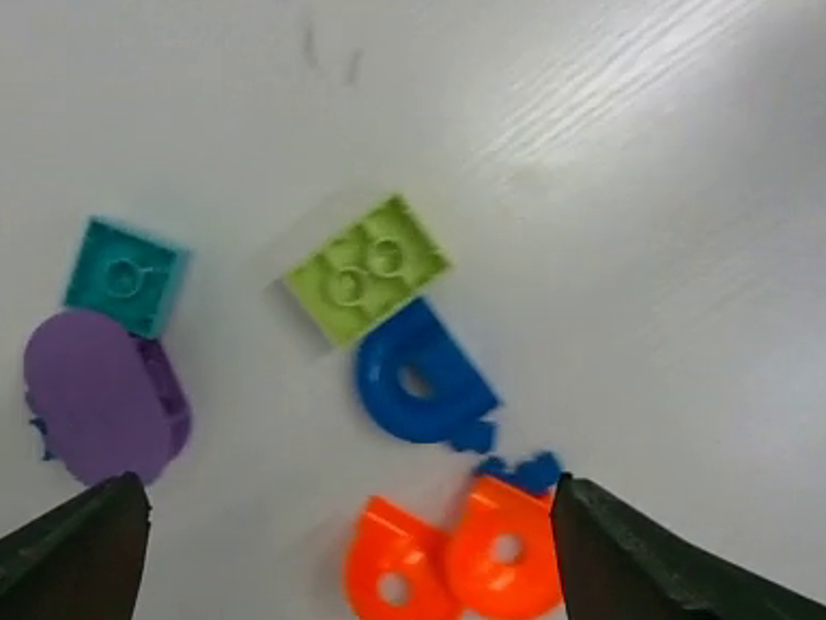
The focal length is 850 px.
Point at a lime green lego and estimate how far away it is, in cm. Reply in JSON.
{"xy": [379, 263], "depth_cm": 27.7}
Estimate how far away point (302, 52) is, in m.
0.281
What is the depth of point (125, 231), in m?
0.271
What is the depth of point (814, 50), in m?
0.280
